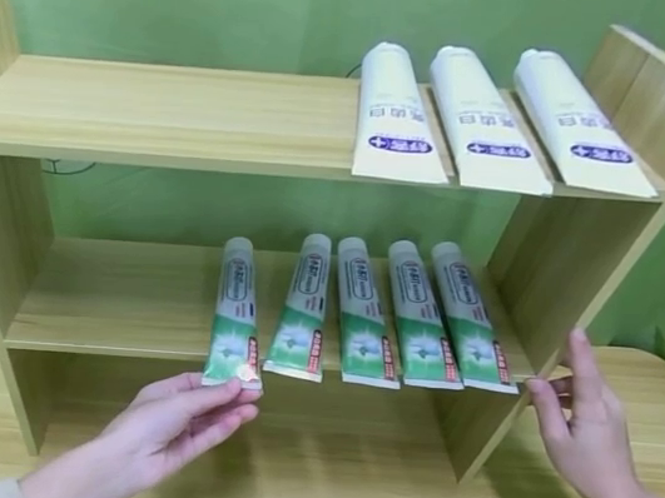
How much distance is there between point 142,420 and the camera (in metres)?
0.347

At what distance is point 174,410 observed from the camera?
14.34 inches

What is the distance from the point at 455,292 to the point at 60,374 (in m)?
0.402

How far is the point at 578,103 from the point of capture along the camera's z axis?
0.407m

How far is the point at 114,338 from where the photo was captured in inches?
17.40

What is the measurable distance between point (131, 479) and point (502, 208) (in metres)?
0.480

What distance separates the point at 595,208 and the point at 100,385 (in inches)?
20.18

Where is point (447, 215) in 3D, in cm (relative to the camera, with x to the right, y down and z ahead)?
(11.3, -3.6, 65.6)

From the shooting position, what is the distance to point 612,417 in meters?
0.448

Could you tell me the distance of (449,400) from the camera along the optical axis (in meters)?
0.636

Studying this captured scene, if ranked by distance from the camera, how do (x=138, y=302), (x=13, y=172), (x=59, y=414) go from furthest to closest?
(x=59, y=414) → (x=138, y=302) → (x=13, y=172)

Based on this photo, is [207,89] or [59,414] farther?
[59,414]

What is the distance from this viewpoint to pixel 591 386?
0.442m

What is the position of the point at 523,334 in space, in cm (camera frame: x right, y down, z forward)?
(14.9, 7.7, 50.6)

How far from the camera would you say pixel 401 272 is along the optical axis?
1.727ft

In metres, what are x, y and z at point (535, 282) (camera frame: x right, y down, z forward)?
(0.155, 0.031, 0.506)

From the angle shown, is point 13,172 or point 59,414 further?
point 59,414

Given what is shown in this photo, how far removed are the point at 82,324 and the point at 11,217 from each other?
104 millimetres

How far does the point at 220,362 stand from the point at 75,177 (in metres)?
0.286

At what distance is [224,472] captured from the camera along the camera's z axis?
1.756ft

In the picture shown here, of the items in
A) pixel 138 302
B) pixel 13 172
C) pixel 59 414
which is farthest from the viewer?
pixel 59 414

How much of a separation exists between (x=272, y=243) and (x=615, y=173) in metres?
0.344
